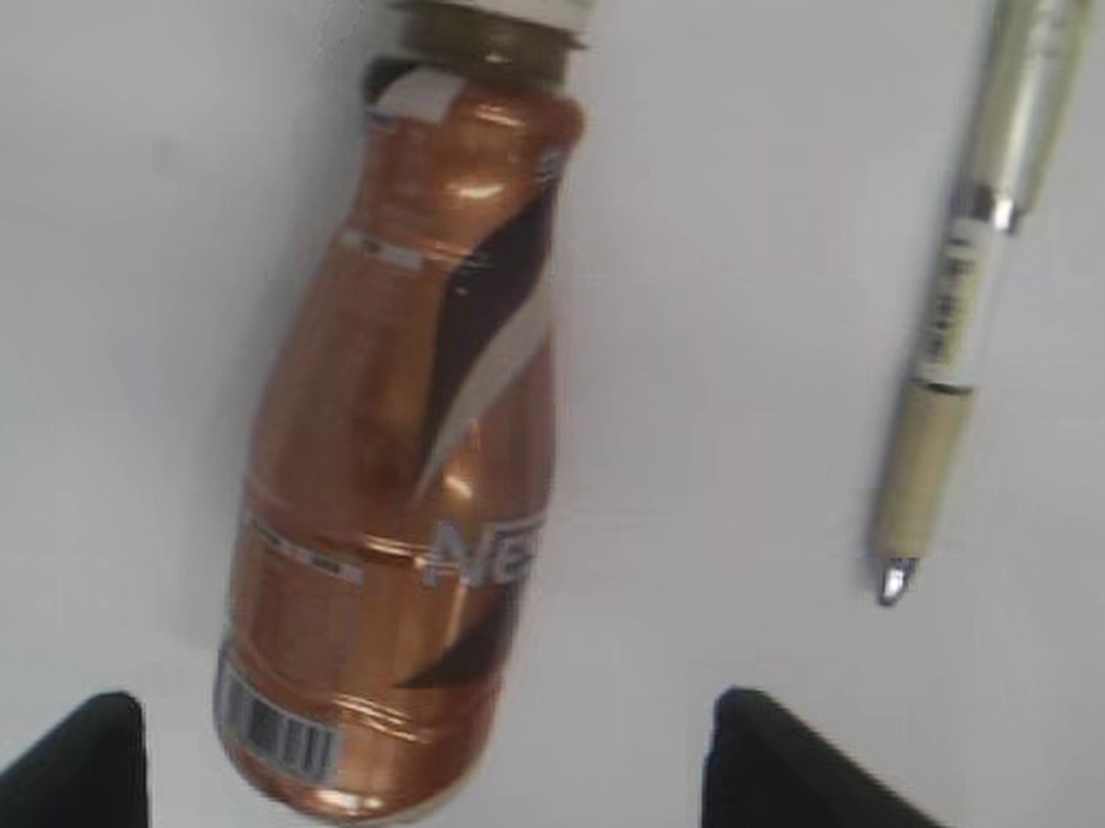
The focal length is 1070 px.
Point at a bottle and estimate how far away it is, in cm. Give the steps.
Location: (399, 469)
Endpoints: (268, 381), (552, 426)
Size in the image = √((552 − 268)² + (426 − 381)²) = 288 px
Real size ≈ 5.1 cm
Distance = focal length × real size ÷ size in the image = 1070 × 5.1 ÷ 288 = 18.9 cm
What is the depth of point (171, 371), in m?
0.225
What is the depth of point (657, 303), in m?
0.223
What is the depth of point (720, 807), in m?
0.114
